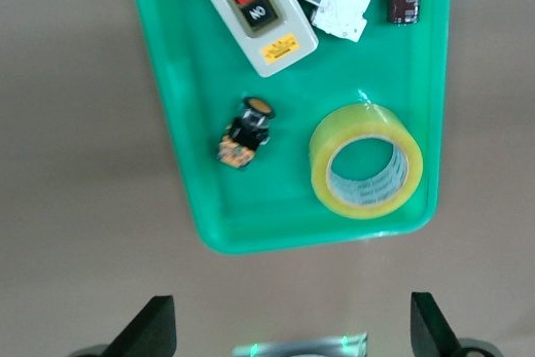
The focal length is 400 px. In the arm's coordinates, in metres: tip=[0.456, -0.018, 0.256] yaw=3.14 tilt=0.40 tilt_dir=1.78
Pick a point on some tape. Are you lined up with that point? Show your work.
Tape: pixel (375, 197)
Going straight down, the gripper lands at: (285, 94)
Error right in the image ≈ 0.086 m
Error up in the image ≈ -0.106 m
Image right, in the arm's axes = (cos(yaw), sin(yaw)) = (cos(3.14), sin(3.14)) = (-1.000, 0.002)
Image up, in the arm's axes = (-sin(yaw), cos(yaw)) = (-0.002, -1.000)
Move = error right · image right + error up · image up = 0.086 · (-1.000, 0.002) + (-0.106) · (-0.002, -1.000) = (-0.086, 0.106) m
New position = tip + move = (0.456, -0.018) + (-0.086, 0.106) = (0.370, 0.088) m
Length of the move = √((-0.086)² + 0.106²) = 0.136 m
Lined up (within 0.02 m)? 0.136 ≥ 0.02, so no
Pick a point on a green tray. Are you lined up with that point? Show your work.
Green tray: pixel (260, 208)
Going straight down, the gripper lands at: (285, 94)
Error right in the image ≈ -0.036 m
Error up in the image ≈ -0.132 m
Image right, in the arm's axes = (cos(yaw), sin(yaw)) = (cos(3.14), sin(3.14)) = (-1.000, 0.002)
Image up, in the arm's axes = (-sin(yaw), cos(yaw)) = (-0.002, -1.000)
Move = error right · image right + error up · image up = -0.036 · (-1.000, 0.002) + (-0.132) · (-0.002, -1.000) = (0.036, 0.132) m
New position = tip + move = (0.456, -0.018) + (0.036, 0.132) = (0.492, 0.114) m
Length of the move = √(0.036² + 0.132²) = 0.137 m
Lined up (within 0.02 m)? 0.137 ≥ 0.02, so no
